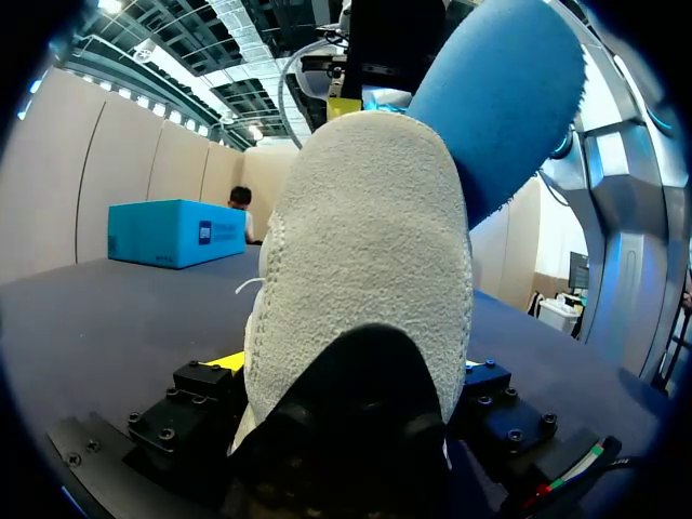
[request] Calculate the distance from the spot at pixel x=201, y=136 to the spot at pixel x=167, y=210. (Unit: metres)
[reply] About 2.351 metres.
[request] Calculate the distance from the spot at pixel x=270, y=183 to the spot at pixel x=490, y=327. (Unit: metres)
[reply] About 2.640 metres.
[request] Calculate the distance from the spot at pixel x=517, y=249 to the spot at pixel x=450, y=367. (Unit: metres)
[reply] About 2.942 metres.
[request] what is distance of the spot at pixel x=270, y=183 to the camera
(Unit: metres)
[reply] About 2.443 metres.
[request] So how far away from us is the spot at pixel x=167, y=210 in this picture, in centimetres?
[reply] About 35.1 centimetres.
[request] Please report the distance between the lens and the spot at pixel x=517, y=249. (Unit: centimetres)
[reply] About 216.1 centimetres.
